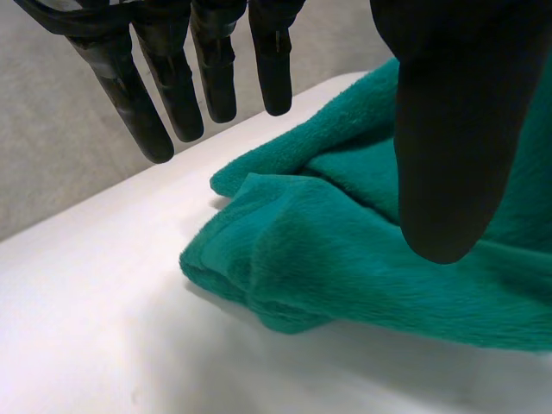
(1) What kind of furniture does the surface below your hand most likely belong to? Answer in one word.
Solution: Table
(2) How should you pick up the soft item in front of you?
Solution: Pinch a raised fold between the fingers and thumb, then lift it gently.
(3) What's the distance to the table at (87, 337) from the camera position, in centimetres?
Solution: Roughly 29.0cm from the viewpoint.
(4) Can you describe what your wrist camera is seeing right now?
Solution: A bunched-up teal cloth lies on a smooth white surface, with a plain grey area beyond its edge. Dark fingers of my own hand reach in from the top of the view, partly covering the cloth.
